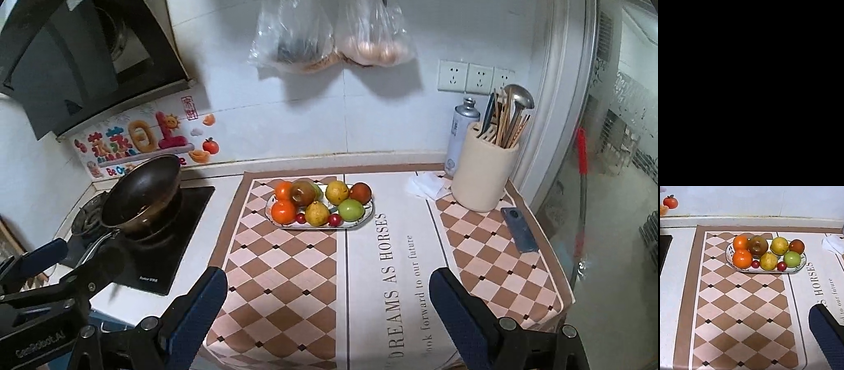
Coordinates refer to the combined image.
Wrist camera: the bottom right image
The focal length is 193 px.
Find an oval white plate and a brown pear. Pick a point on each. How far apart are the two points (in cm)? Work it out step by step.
Oval white plate: pixel (800, 265), depth ≈ 61.3 cm
Brown pear: pixel (758, 245), depth ≈ 58.3 cm
Offset in the image plane ≈ 16.3 cm
Depth offset = 61.3 - 58.3 = 3.0 cm
Distance = sqrt(offset in the image plane^2 + depth offset^2) = sqrt(16.3^2 + 3.0^2) = 16.6 cm
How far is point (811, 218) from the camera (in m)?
0.781
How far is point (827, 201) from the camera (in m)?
0.725
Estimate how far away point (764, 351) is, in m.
0.427
